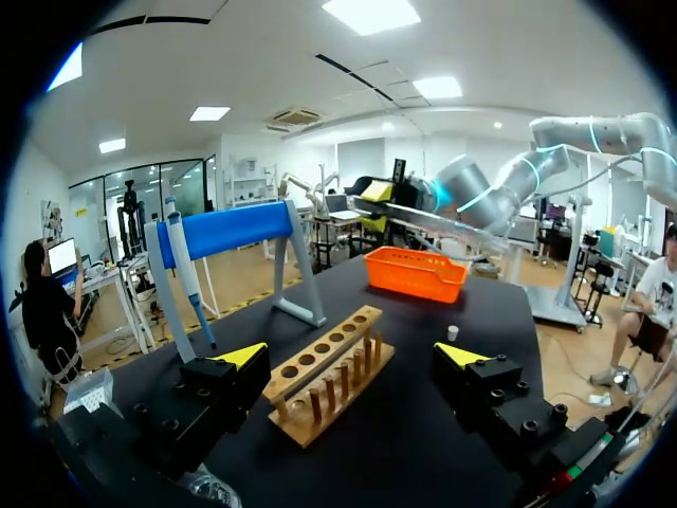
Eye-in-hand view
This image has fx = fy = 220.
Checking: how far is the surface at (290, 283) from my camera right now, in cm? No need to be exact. 262
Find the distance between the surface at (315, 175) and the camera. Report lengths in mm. 5927
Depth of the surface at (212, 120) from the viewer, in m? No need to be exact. 2.77
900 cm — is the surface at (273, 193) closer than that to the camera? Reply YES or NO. YES
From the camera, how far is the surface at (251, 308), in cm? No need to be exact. 55
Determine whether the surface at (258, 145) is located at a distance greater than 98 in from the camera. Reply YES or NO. YES
